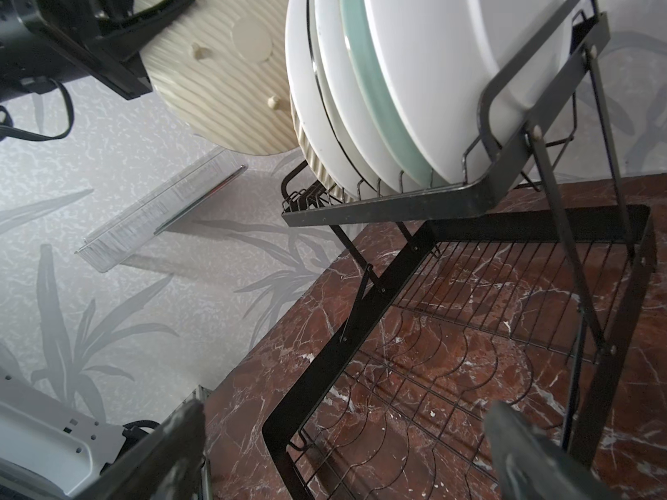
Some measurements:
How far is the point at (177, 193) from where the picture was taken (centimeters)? approx. 59.7 centimeters
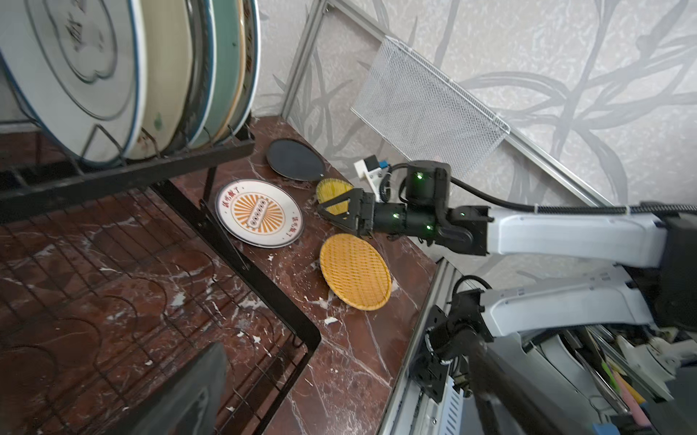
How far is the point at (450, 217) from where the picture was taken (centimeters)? approx. 40.1 centimeters
